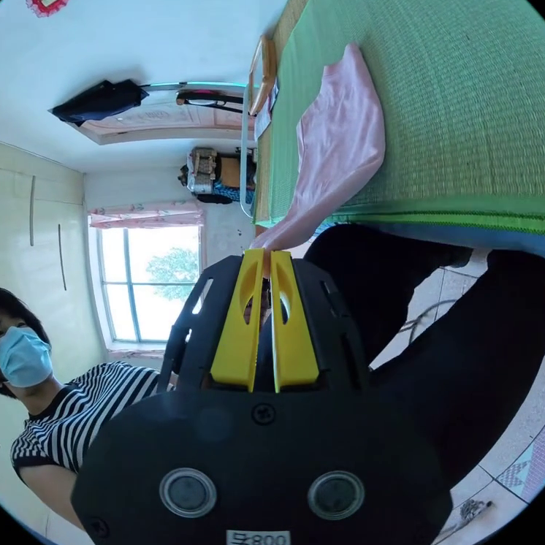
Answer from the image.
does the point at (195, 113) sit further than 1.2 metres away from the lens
yep
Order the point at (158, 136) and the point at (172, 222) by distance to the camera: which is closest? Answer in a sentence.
The point at (158, 136) is nearer the lens.
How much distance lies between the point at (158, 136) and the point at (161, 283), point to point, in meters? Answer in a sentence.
That's roughly 3.26 metres.
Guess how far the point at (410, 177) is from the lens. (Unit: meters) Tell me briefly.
Depth: 0.25 metres.
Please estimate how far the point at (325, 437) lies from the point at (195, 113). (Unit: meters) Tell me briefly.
2.94 metres
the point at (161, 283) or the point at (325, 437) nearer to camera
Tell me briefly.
Looks like the point at (325, 437).
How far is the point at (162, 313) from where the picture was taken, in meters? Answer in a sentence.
It's about 4.67 metres away.
